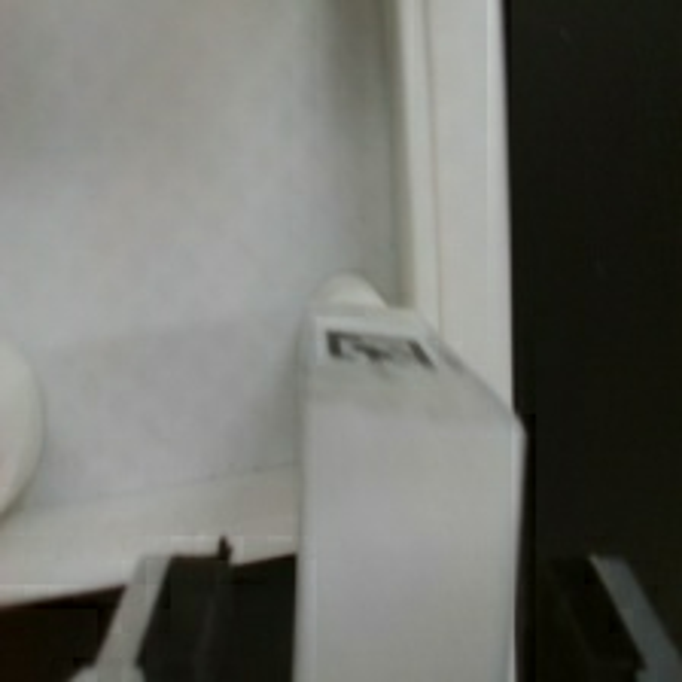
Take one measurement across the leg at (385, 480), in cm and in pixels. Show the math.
Actual span ≈ 3.5 cm
Edges: (300, 479), (522, 483)
Span in pixels = sqrt((522 - 300)^2 + (483 - 479)^2) = 222 px
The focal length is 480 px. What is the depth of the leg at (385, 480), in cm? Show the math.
Distance from the camera = focal length * actual span / span in pixels = 480 * 3.5 / 222 = 7.6 cm
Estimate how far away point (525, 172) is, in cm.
16.6
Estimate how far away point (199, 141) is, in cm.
15.1
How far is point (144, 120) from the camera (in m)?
0.15
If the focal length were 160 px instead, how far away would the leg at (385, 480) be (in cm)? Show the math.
Distance from the camera = focal length * actual span / span in pixels = 160 * 3.5 / 222 = 2.5 cm
